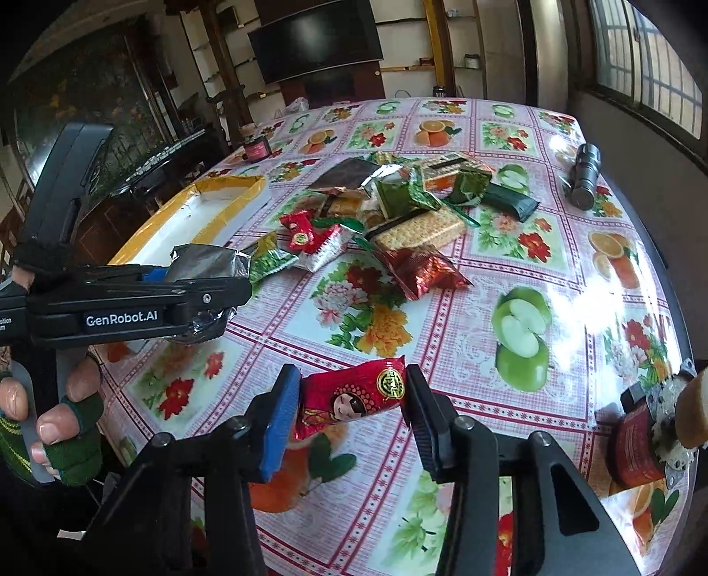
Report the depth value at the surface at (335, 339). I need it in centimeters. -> 19.5
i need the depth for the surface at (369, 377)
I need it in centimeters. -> 10.6
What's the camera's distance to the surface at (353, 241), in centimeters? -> 24.8
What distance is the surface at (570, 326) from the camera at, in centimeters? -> 15.5
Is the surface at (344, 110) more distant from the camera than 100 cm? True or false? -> False.
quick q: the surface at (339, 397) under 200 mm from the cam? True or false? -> True.
